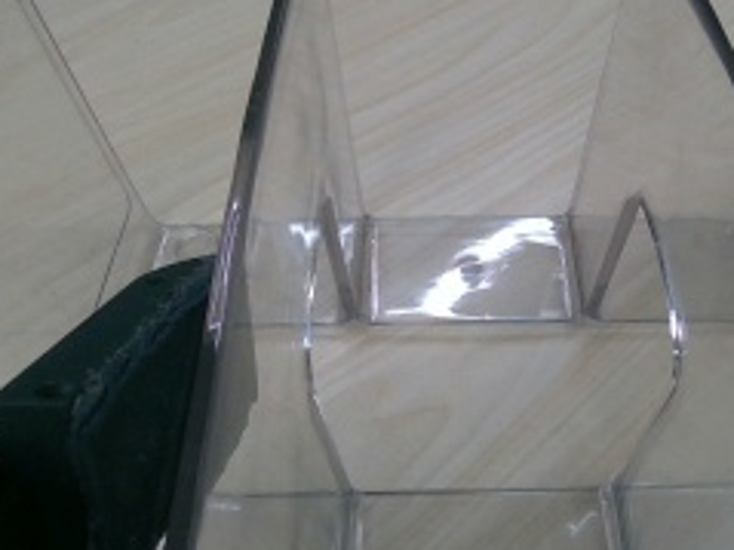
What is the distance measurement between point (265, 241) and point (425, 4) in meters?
0.280

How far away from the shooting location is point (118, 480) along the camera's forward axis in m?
0.068

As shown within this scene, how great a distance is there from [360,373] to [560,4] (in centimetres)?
23.0

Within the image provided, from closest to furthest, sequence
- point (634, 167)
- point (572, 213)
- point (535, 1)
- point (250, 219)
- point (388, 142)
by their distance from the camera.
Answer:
1. point (250, 219)
2. point (634, 167)
3. point (572, 213)
4. point (388, 142)
5. point (535, 1)

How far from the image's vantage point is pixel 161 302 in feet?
0.267

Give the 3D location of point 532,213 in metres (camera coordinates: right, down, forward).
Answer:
(0.066, -0.024, 0.256)

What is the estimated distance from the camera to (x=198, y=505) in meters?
0.074

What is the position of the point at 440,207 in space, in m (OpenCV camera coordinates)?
(0.030, -0.027, 0.263)

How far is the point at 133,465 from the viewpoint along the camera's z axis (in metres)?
0.071

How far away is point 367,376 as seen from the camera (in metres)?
0.224

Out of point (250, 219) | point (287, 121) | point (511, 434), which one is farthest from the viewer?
point (511, 434)

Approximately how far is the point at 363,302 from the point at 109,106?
162 millimetres

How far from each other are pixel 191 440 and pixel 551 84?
26.6 centimetres

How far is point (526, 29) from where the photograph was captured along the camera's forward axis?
32.3 cm

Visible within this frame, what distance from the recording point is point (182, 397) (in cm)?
8.2

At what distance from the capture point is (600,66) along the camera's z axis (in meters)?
0.304

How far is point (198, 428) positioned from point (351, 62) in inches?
10.59

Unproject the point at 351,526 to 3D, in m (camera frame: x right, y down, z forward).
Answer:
(-0.004, 0.072, 0.197)

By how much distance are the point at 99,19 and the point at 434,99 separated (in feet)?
0.600

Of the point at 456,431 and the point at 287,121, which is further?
the point at 456,431

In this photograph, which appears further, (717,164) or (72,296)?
(72,296)

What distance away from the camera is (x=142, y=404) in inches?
2.86

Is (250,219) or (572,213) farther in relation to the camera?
(572,213)
